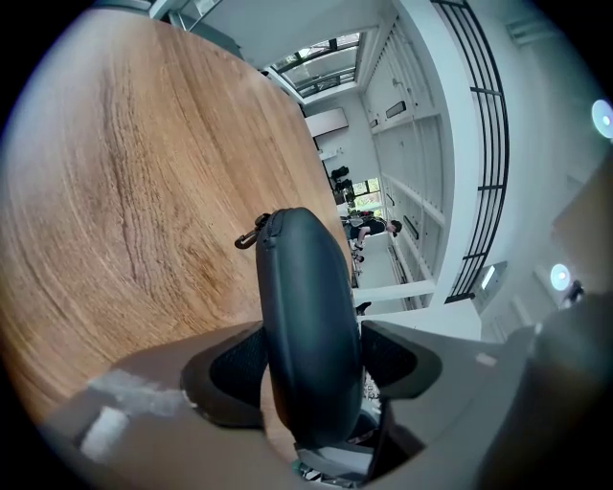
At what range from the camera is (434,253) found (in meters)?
2.625

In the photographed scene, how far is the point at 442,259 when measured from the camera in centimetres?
212.0

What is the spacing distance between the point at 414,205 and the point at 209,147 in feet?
13.594

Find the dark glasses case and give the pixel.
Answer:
(307, 316)

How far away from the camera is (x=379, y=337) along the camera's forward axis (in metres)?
0.073

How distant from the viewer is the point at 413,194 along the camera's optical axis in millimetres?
2968

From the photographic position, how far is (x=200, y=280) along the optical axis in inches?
4.02

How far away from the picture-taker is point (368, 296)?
2927 mm

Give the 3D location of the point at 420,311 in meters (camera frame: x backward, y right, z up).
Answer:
(-2.655, 2.476, -1.424)

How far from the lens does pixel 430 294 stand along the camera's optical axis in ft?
8.628

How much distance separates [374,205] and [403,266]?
2086 mm

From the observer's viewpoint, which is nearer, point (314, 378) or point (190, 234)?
point (314, 378)

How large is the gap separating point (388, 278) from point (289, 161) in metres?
4.316

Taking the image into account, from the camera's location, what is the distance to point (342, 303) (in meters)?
0.084

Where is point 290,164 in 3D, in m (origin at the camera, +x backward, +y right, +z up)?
(-0.325, -0.049, 0.207)

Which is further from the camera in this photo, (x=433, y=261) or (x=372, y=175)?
(x=372, y=175)

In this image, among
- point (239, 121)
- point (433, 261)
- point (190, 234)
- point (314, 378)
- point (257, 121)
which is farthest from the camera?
point (433, 261)

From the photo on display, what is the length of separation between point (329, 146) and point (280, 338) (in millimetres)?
5487
